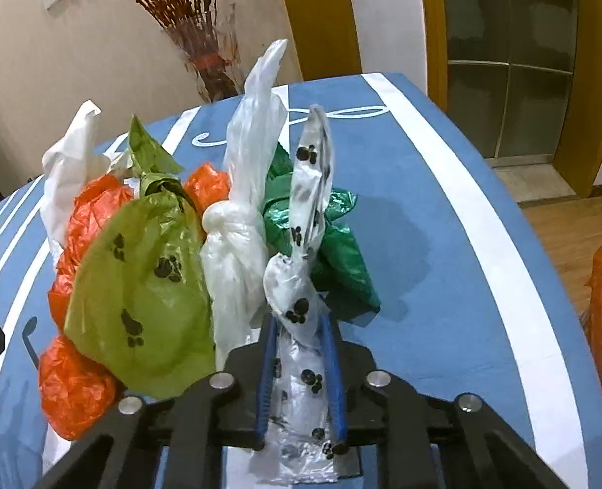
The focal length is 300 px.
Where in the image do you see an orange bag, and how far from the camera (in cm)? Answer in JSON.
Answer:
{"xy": [75, 386], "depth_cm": 10.8}

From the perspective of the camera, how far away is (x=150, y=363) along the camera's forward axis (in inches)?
4.04

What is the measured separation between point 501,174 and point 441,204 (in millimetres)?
1447

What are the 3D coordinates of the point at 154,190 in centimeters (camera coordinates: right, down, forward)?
(-8.0, -3.0, 15.0)

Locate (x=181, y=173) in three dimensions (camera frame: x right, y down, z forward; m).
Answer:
(-0.113, -0.067, 0.265)

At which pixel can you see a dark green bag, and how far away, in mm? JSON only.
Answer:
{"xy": [341, 248], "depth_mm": 120}

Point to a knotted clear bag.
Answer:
(233, 248)

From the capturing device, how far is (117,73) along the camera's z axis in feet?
2.204

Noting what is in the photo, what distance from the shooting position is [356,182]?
0.205m

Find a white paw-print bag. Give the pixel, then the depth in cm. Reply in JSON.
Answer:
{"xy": [301, 381], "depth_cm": 10.6}

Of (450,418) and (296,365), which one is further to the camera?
(296,365)

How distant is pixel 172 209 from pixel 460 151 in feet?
0.701

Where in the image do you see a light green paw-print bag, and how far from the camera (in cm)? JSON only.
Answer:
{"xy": [144, 293], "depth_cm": 11.2}

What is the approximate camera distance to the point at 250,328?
130 millimetres

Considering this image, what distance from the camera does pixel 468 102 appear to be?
1.048 m

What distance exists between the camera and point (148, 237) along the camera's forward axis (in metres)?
0.125

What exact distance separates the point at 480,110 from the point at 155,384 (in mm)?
1442

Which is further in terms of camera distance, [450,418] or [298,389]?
[298,389]

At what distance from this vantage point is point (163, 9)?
12.98 inches

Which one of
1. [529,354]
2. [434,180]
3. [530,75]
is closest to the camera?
[529,354]

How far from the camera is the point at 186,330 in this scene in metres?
0.118

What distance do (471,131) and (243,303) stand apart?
55.53 inches
